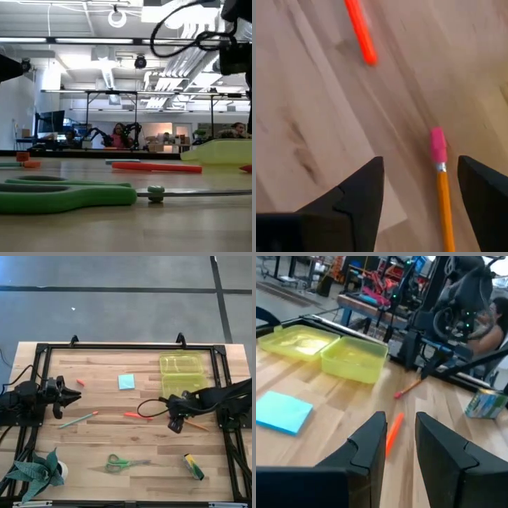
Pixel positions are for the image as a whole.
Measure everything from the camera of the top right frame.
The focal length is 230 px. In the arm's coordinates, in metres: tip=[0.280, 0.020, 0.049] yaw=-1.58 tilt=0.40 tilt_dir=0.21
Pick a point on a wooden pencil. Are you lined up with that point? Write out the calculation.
Wooden pencil: at (442, 189)
Going straight down, the gripper lands at: (425, 153)
Error right in the image ≈ 0.012 m
Error up in the image ≈ -0.026 m
Image right, in the arm's axes = (cos(yaw), sin(yaw)) = (cos(-1.58), sin(-1.58)) = (-0.009, -1.000)
Image up, in the arm's axes = (-sin(yaw), cos(yaw)) = (1.000, -0.009)
Move = error right · image right + error up · image up = 0.012 · (-0.009, -1.000) + (-0.026) · (1.000, -0.009) = (-0.026, -0.012) m
Target = tip + move = (0.280, 0.020) + (-0.026, -0.012) = (0.254, 0.008) m
Length of the move = √((-0.026)² + (-0.012)²) = 0.029 m
Lined up (within 0.02 m)? 0.029 ≥ 0.02, so no
